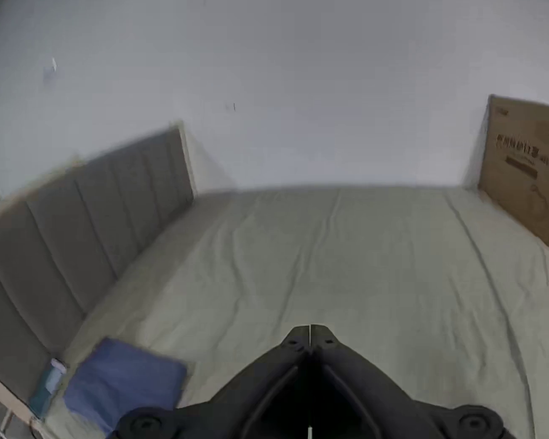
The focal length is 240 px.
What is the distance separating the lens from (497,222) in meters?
0.627

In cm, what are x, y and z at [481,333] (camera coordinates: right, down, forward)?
(39.3, 22.2, 30.7)

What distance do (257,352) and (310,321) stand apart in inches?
4.77

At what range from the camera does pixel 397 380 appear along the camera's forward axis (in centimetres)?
29.2

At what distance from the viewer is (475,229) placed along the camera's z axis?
61.3cm

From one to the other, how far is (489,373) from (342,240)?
0.513 meters

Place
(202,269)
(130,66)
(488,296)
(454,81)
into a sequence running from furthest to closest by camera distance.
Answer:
1. (130,66)
2. (454,81)
3. (202,269)
4. (488,296)

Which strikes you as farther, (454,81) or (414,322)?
(454,81)

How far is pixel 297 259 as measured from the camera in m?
0.624

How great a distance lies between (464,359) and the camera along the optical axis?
278mm

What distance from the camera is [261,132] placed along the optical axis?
41.22 inches

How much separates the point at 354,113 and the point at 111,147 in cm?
133.3

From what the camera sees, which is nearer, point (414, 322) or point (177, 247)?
point (414, 322)

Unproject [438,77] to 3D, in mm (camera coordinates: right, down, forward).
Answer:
(702, -654, 771)

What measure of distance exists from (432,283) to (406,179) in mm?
715

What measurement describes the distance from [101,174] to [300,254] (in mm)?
646

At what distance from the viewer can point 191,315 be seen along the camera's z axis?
1.601ft

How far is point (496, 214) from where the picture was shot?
2.247ft

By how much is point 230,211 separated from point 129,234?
399 mm

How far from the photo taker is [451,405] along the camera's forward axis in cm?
21.8

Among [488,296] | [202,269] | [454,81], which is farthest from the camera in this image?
[454,81]

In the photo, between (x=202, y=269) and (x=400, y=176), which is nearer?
(x=202, y=269)

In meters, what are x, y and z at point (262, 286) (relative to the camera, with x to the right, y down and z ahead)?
(-0.030, 0.156, 0.549)
